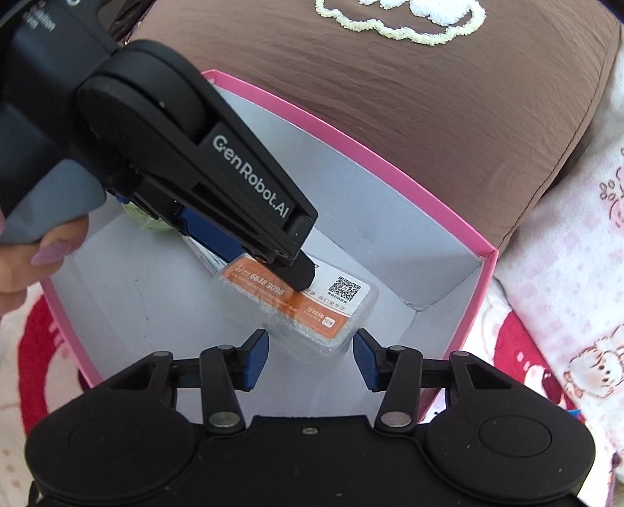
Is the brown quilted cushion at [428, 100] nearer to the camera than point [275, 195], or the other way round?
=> point [275, 195]
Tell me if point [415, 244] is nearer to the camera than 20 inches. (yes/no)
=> yes
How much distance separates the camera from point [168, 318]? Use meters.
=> 0.203 meters
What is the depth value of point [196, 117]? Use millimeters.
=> 71 millimeters
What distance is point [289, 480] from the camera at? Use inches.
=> 1.6 inches
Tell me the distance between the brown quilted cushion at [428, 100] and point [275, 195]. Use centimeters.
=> 17.6 centimeters
